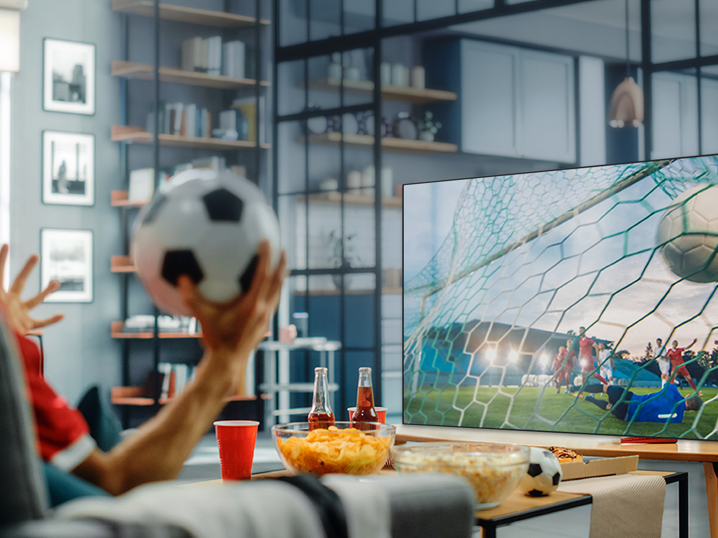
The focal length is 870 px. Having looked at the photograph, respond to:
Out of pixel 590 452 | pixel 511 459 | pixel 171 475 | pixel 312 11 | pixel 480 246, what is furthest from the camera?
pixel 312 11

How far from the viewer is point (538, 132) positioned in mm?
7107

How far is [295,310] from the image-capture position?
667 centimetres

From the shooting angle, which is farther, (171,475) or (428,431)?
(428,431)

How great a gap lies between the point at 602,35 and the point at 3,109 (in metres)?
4.78

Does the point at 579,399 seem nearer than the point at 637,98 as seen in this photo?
Yes

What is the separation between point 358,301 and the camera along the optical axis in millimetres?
6399

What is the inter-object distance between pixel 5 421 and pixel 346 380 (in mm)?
5680

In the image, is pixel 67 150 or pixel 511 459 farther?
pixel 67 150

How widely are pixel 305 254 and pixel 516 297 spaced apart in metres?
3.95

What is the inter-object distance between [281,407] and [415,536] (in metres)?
5.66

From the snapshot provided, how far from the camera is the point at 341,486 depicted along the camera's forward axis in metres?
0.99

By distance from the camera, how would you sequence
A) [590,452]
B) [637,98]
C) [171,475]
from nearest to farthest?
[171,475] < [590,452] < [637,98]

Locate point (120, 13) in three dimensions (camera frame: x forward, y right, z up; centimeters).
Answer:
(650, -179, 192)

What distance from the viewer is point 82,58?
249 inches

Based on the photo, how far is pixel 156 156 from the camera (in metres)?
6.10

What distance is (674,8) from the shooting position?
5.97m

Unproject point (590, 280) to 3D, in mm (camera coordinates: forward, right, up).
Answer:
(2602, 695, -34)

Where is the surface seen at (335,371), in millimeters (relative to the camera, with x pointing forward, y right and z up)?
(6507, -180, -770)

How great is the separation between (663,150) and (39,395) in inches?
226

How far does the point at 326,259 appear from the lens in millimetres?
6542

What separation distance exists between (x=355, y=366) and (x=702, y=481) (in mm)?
2514

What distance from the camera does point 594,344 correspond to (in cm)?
260
